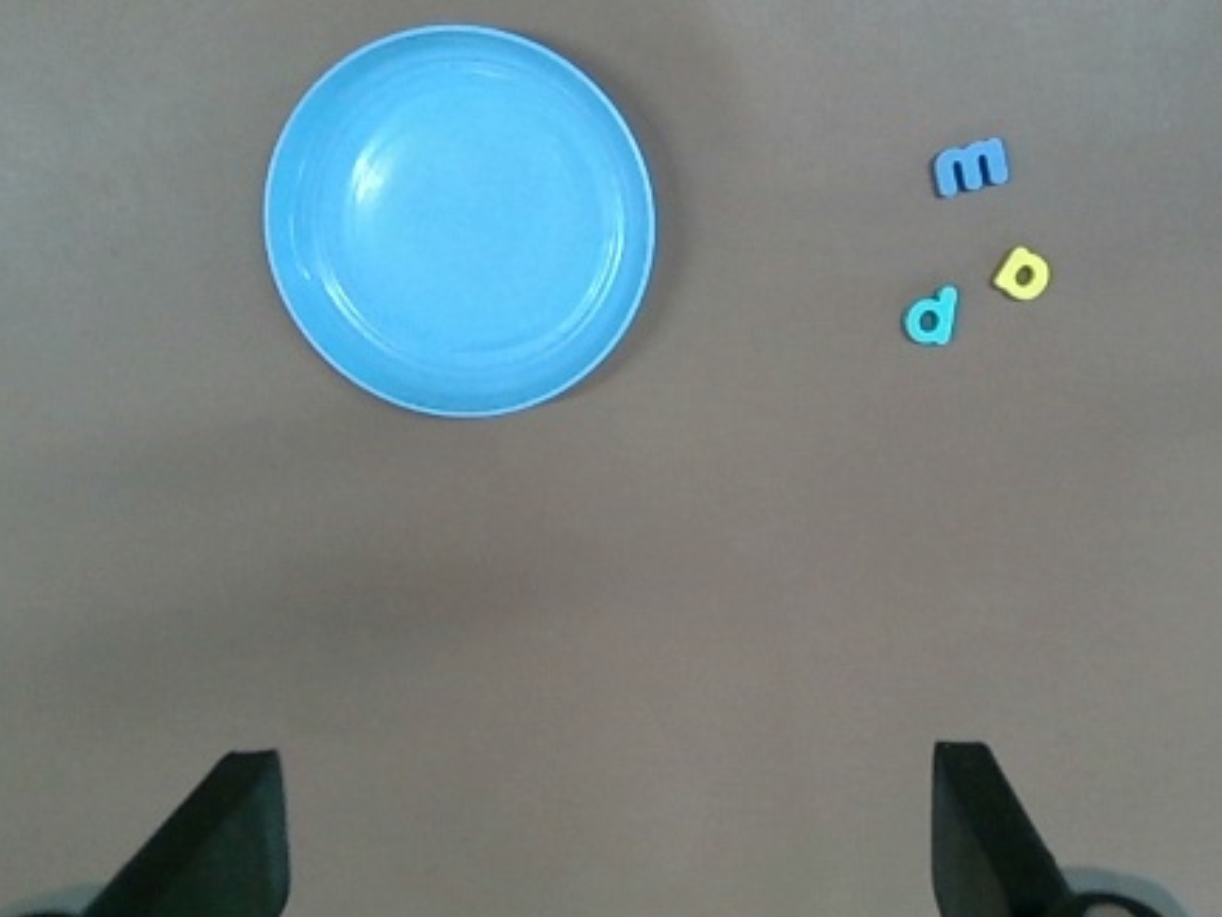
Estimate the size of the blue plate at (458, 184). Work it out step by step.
Actual span ≈ 19.8 cm
Edges: (460, 26), (460, 416)
Span in the image = 416 - 26 = 390 px
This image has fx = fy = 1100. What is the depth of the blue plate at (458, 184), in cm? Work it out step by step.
Distance from the camera = focal length · actual span / span in the image = 1100 · 19.8 / 390 = 55.8 cm
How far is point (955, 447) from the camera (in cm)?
60.3
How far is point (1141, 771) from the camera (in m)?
0.641
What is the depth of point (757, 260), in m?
0.582
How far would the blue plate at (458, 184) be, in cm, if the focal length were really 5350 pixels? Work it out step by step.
Distance from the camera = focal length · actual span / span in the image = 5350 · 19.8 / 390 = 271.6 cm
